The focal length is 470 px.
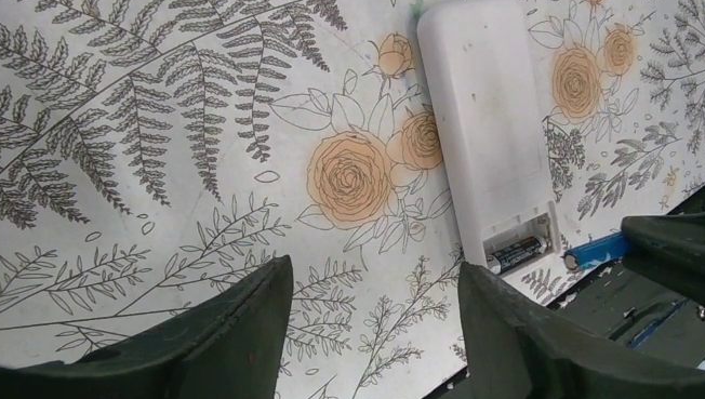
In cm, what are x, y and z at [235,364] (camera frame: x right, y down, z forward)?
(-2.3, 3.3, 9.2)

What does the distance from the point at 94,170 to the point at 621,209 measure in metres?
0.278

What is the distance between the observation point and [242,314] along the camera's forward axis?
0.098 m

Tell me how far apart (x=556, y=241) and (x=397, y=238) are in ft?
0.305

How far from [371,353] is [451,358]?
46mm

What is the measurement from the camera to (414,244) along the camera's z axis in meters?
0.214

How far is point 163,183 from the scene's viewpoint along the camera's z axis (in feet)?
0.552

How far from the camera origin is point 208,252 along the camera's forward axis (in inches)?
6.93

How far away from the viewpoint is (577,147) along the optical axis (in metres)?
0.256

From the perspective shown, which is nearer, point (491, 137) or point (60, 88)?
point (60, 88)

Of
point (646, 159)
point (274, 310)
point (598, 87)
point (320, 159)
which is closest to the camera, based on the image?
point (274, 310)

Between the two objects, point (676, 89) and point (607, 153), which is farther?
point (676, 89)

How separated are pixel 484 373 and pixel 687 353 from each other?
0.974 feet

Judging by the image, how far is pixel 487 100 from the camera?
203mm

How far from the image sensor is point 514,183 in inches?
8.44

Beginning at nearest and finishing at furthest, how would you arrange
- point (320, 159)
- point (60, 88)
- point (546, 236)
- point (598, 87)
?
point (60, 88)
point (320, 159)
point (546, 236)
point (598, 87)

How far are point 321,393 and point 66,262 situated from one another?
4.34 inches

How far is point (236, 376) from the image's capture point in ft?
0.305

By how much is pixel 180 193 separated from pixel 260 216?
30mm

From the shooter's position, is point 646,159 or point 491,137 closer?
point 491,137

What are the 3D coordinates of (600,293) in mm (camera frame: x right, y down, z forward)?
(152, 58, 272)

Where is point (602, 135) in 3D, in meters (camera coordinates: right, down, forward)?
(0.147, -0.037, 0.264)

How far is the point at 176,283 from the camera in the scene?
0.172 meters
